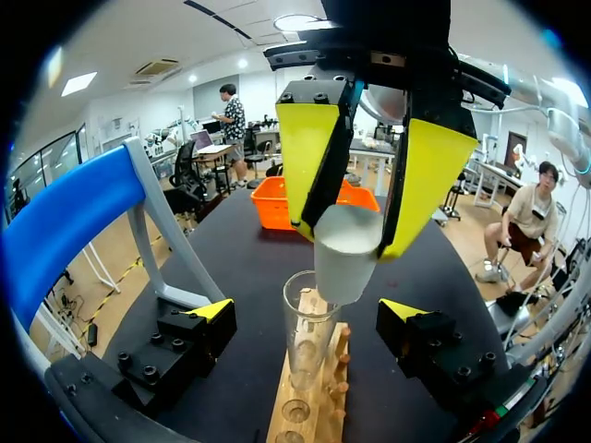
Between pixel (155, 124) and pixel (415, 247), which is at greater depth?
Pixel (155, 124) sits farther back.

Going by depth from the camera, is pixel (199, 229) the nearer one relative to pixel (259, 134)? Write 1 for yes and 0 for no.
1

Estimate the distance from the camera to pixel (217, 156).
Approximately 1.64 m.

